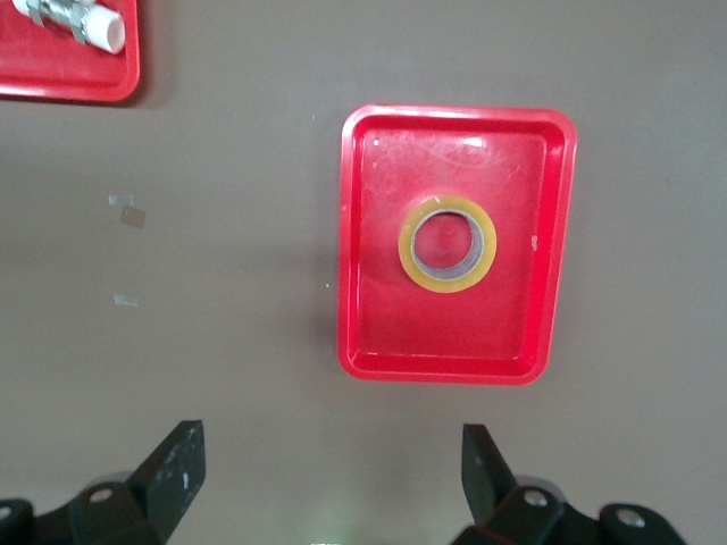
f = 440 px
Q: Relative to the camera, is the point at <582, 430> farther off than the point at <643, 166>?
A: yep
Q: Relative to the camera, is the point at <317, 22> farther off than the tray seen at <381, 329>?
A: nope
Q: Relative to the camera, is the point at <43, 109> farther off than the point at <244, 514>?
A: nope
Q: Find the distance between the point at <235, 244> and the camera. A rough figure will do.
A: ~55 centimeters
Q: Give the depth of the point at <67, 312> relative to the camera. A rough figure will do.
A: ~58 centimeters
Q: What's the length of the vector from the tray seen at <381, 329> to the point at <643, 166>? A rough figure will do.
A: ~37 centimeters
